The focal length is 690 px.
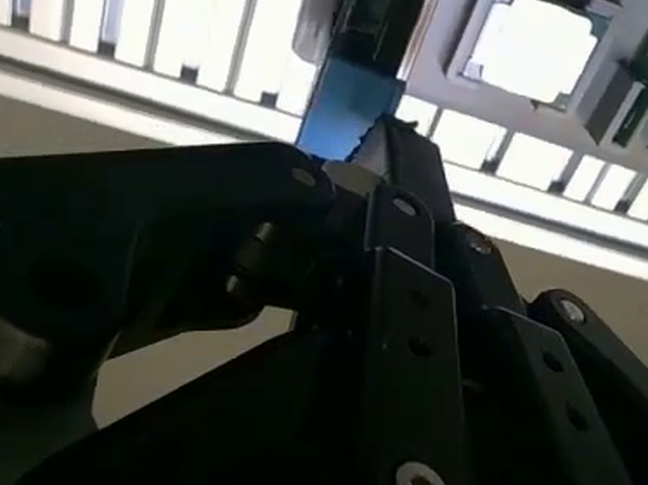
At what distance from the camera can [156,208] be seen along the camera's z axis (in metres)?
0.092

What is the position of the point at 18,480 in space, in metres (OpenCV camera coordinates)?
(-0.028, 0.022, 0.067)

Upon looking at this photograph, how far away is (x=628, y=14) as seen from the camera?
0.290 m

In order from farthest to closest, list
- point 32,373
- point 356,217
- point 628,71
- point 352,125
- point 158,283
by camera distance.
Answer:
point 628,71 → point 352,125 → point 356,217 → point 158,283 → point 32,373

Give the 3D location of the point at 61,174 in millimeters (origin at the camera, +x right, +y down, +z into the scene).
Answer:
(-33, -9, 89)

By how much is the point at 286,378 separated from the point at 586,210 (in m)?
0.313

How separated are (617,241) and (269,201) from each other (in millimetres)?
324

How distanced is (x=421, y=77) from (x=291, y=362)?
0.251 meters

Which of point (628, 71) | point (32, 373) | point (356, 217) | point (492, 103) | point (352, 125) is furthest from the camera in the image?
point (492, 103)

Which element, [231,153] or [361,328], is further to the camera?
[231,153]

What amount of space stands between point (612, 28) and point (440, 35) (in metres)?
0.076

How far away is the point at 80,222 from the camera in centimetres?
8.4

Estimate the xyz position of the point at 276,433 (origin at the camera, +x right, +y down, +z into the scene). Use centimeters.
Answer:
(-0.5, 2.1, 7.6)

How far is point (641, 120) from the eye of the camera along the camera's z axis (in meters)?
0.290

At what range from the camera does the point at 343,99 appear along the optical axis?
0.165 meters

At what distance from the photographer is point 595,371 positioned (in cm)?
10.7

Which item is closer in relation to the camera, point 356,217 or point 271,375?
point 271,375

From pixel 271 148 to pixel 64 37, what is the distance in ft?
0.843

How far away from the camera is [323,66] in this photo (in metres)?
0.164

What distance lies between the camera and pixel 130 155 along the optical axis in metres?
0.098

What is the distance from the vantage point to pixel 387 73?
0.530 ft

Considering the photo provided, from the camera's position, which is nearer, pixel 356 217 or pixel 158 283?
pixel 158 283

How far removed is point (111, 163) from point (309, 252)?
3.4 centimetres
